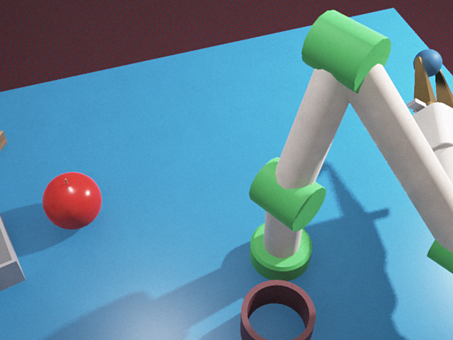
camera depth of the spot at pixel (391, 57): 113cm
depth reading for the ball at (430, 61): 86cm
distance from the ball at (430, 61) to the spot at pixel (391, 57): 28cm
